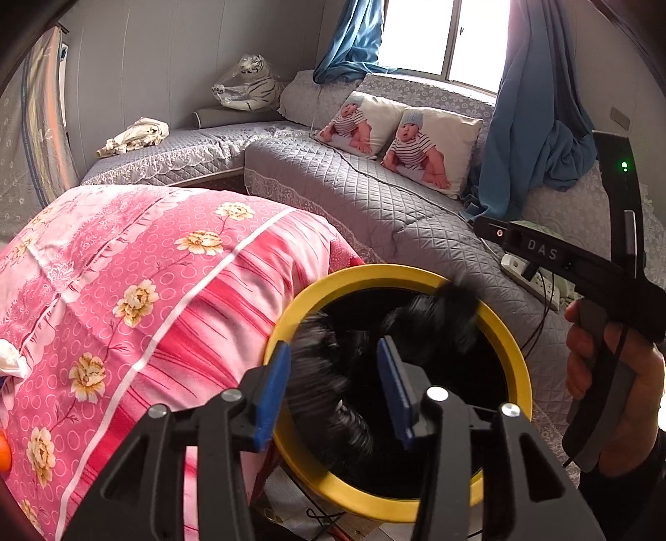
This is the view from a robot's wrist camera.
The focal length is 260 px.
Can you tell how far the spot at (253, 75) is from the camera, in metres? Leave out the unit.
1.420
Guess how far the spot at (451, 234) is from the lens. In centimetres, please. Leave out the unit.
60.4
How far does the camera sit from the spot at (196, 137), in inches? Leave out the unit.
47.3
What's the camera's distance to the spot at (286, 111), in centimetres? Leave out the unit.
172.1
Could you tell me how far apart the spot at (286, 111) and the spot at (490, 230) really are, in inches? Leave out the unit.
83.3
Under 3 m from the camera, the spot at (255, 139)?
yes
